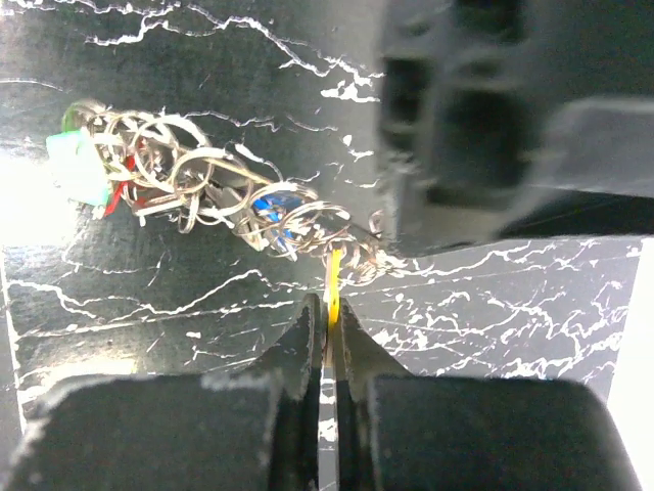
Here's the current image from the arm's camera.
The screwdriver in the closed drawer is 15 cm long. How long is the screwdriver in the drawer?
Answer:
The screwdriver in the drawer is 15 cm long.
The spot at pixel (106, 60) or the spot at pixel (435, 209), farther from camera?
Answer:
The spot at pixel (106, 60).
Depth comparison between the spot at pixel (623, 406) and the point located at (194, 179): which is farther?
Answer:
The spot at pixel (623, 406).
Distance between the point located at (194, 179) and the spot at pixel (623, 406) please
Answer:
69.5 centimeters.
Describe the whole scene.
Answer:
A tangled pile of metallic rings and wiry pieces lies on a black surface with white marble-like veins, with bits of green, red and blue among them. Dark gripper jaws reach in from the bottom with a thin yellow item at their tips. A large, blurry dark object fills the upper right.
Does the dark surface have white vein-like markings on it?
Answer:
Yes, white vein-like lines run across the dark surface.
